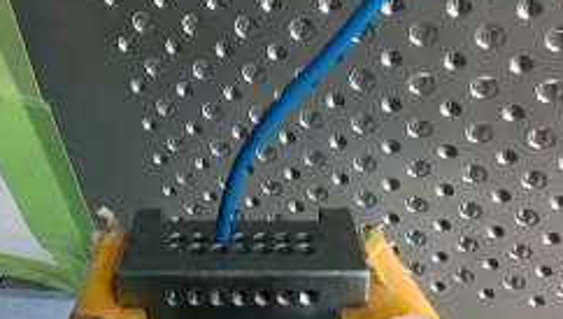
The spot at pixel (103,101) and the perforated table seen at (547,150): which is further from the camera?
the spot at pixel (103,101)
